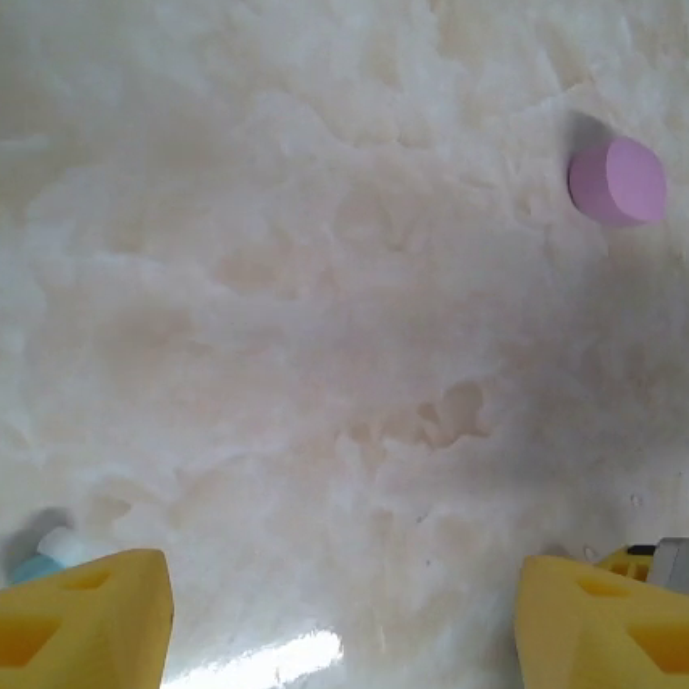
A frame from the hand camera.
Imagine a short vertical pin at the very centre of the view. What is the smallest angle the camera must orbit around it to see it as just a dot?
About 36°

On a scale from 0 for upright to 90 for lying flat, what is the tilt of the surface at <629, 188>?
About 89°

